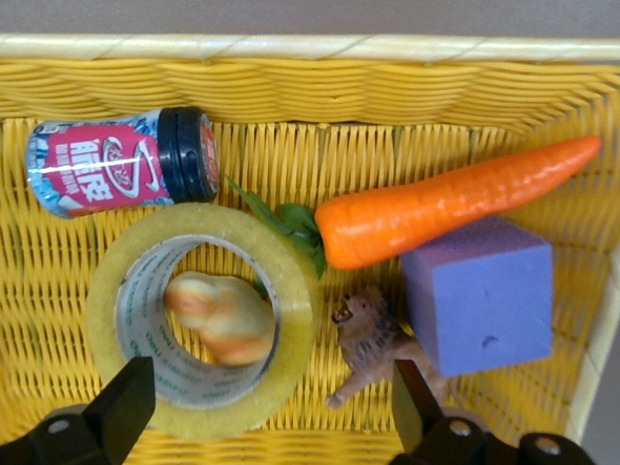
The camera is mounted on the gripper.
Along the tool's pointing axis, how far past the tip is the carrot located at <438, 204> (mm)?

Approximately 46 mm.

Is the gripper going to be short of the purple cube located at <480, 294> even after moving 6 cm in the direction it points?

No.

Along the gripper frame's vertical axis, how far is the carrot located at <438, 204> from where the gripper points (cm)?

6.3 cm up.

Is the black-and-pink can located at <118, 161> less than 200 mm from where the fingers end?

Yes.

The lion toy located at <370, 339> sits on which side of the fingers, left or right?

Right.

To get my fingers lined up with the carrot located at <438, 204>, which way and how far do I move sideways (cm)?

7.8 cm to the right.

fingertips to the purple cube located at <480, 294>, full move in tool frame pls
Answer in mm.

97 mm to the right / 20 mm up / 34 mm forward.

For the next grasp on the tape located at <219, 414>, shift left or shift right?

Left.

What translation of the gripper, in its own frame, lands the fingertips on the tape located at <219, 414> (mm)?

29 mm to the left / 34 mm down / 23 mm forward.

